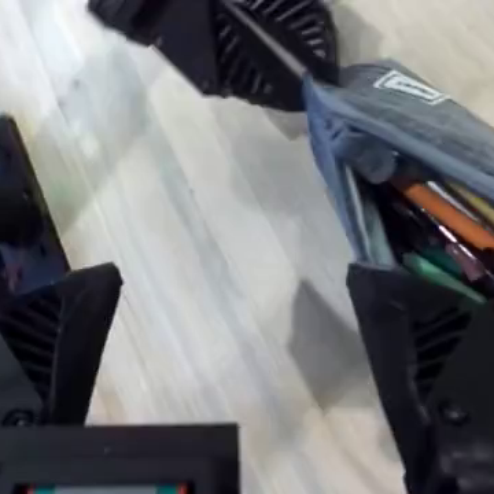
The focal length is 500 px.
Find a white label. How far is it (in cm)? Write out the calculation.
Pixel: (394, 81)
Endpoints: (380, 77), (448, 98)
Apparent span = sqrt((448 - 380)^2 + (98 - 77)^2) = 71 px
Actual span: about 3.8 cm
Distance = focal length * actual span / apparent span = 500 * 3.8 / 71 = 26.8 cm
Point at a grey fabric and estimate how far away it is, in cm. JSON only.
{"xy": [364, 115], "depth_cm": 23.1}
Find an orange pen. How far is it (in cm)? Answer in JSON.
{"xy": [419, 192], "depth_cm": 26.1}
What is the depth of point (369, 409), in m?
0.317
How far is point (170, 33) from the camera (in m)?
0.267
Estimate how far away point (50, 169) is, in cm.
48.5
